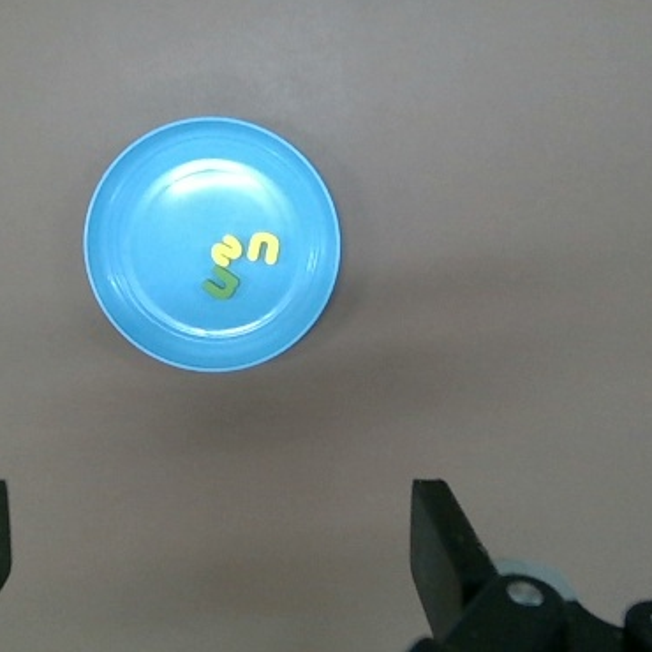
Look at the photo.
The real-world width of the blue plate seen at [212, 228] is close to 19.6 cm.
